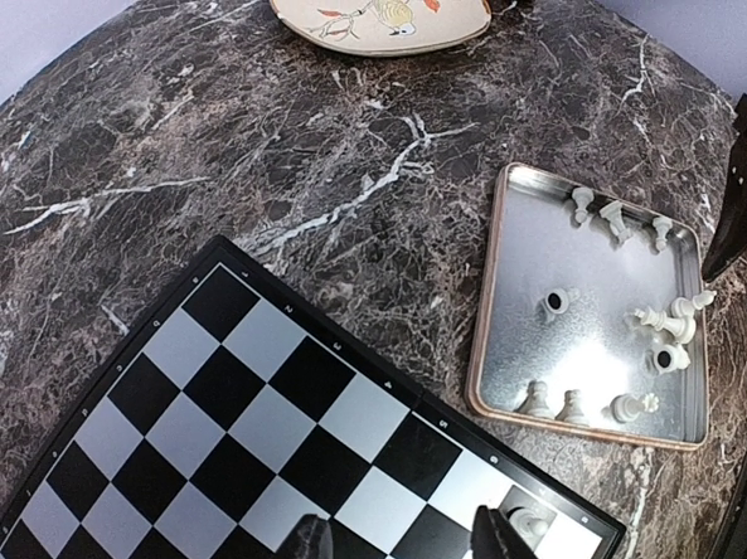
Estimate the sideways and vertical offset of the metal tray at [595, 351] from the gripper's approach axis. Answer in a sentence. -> The sideways and vertical offset from the gripper's axis to the metal tray at [595, 351] is 0.121 meters to the right and 0.040 meters down.
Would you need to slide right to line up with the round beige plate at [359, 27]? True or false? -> False.
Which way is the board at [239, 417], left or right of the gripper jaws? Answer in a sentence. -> With respect to the fingers, the board at [239, 417] is located on the left.
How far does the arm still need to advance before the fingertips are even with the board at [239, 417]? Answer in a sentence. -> The approach-axis offset between the TCP and the board at [239, 417] is 0.093 meters.
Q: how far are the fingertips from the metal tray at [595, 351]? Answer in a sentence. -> The separation between the fingertips and the metal tray at [595, 351] measures 0.196 meters.
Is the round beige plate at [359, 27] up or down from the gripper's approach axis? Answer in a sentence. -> For pointing at the round beige plate at [359, 27], the required vertical shift in the gripper's frame is up.
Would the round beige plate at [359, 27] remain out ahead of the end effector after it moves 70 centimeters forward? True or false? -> False.
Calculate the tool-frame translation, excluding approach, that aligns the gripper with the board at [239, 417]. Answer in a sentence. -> The in-plane displacement from the gripper axis to the board at [239, 417] amounts to 0.076 meters to the left and 0.043 meters down.
